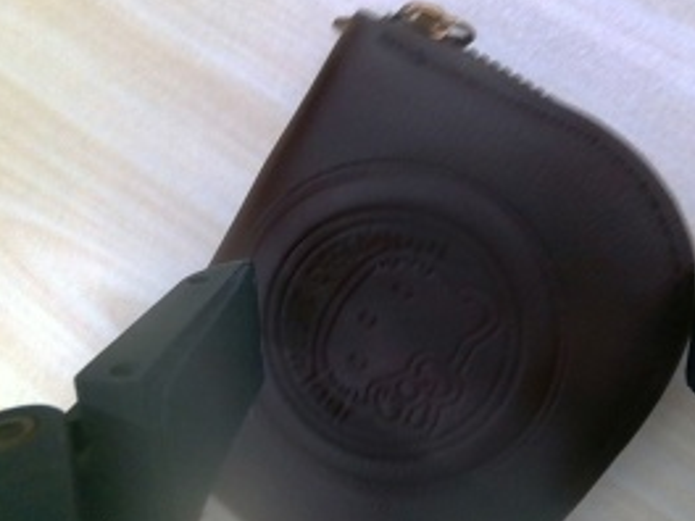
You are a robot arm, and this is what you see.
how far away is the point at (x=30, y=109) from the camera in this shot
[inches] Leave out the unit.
6.3
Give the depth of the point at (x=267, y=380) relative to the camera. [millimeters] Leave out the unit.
116
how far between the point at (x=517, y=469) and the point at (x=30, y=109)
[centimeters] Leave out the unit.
14.9
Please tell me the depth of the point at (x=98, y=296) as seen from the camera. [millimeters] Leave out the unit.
162
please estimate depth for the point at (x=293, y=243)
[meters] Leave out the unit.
0.110
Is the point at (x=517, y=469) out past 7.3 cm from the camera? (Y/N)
Y
